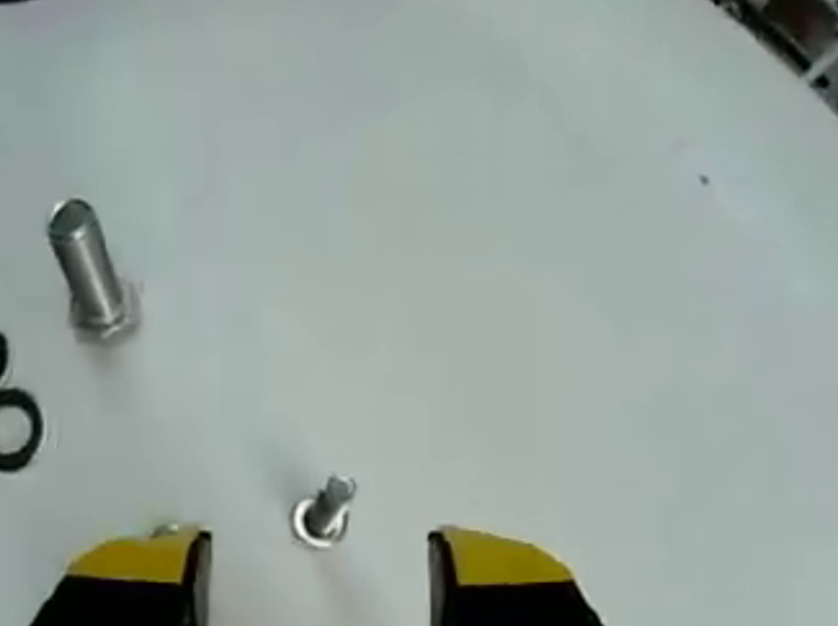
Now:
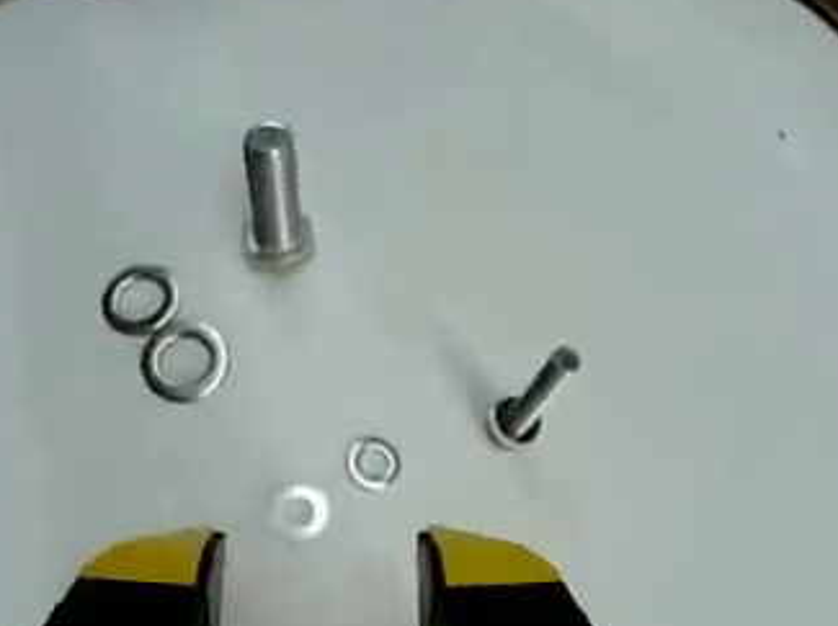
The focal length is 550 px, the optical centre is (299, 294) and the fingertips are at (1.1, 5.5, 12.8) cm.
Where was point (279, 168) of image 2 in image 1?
[85, 247]
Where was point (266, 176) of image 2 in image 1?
[73, 255]
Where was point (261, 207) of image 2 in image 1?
[77, 282]
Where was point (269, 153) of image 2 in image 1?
[71, 234]
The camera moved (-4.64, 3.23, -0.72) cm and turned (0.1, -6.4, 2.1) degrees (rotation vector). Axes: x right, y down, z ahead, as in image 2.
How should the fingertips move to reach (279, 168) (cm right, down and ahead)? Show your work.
Same point in image 1: (85, 247)
Lens distortion: too large to triangulate
Depth by eye ≈ 19.3 cm
Right of the camera = (x - centre x) · depth / focal length = (279 - 299) · 19.3 / 550 = -0.7 cm
Down from the camera = (y - centre y) · depth / focal length = (168 - 294) · 19.3 / 550 = -4.4 cm
Offset = (right, down, depth) - fingertips = (-0.7, -4.4, 19.3) - (1.1, 5.5, 12.8) = (-1.8, -9.9, 6.5) cm
Would closing now pinch that exact spot? no
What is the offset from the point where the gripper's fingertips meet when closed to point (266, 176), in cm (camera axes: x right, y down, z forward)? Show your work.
Same point in image 1: (73, 255)
Lens distortion: too large to triangulate
Depth by eye ≈ 19.4 cm
Right of the camera = (x - centre x) · depth / focal length = (266 - 299) · 19.4 / 550 = -1.2 cm
Down from the camera = (y - centre y) · depth / focal length = (176 - 294) · 19.4 / 550 = -4.2 cm
Offset = (right, down, depth) - fingertips = (-1.2, -4.2, 19.4) - (1.1, 5.5, 12.8) = (-2.3, -9.7, 6.6) cm
Would closing now pinch that exact spot? no
